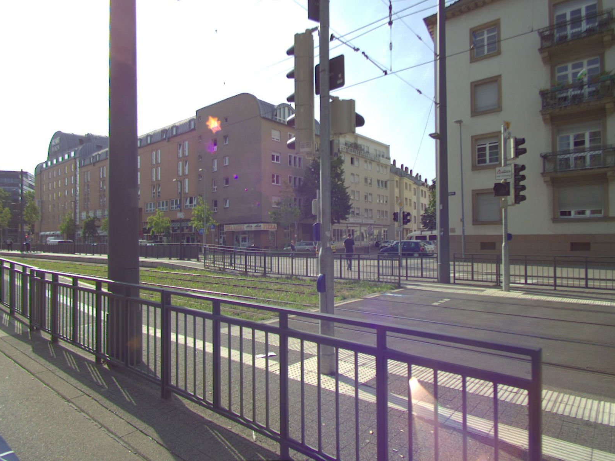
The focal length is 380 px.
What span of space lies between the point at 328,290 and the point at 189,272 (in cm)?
865

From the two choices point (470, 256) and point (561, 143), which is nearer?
point (470, 256)

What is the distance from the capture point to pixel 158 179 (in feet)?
210

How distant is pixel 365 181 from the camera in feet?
226

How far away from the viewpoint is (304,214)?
4882cm

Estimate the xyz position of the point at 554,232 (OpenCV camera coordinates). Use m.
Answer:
(12.83, 0.09, 21.11)

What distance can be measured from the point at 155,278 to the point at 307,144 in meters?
12.4

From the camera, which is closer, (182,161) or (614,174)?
(614,174)

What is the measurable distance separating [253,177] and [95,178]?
155ft

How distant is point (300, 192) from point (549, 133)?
3069cm

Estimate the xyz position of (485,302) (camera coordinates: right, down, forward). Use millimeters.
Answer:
(3882, 1549, 8765)

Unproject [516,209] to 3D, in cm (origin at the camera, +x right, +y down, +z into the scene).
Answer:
(1148, -112, 2215)

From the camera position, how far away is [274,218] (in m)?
38.9

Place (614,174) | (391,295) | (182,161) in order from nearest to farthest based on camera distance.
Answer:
(391,295), (614,174), (182,161)

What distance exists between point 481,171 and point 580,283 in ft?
36.6

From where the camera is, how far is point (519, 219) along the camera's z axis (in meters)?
22.1

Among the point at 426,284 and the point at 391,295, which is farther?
the point at 426,284

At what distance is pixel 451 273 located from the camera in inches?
693

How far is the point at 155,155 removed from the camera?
61.6 meters

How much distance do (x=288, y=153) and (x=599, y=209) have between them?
3438 cm

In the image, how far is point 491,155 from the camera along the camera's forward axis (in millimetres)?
23162

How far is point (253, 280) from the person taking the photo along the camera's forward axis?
46.0ft

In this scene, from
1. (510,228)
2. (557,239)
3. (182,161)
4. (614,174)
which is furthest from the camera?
(182,161)
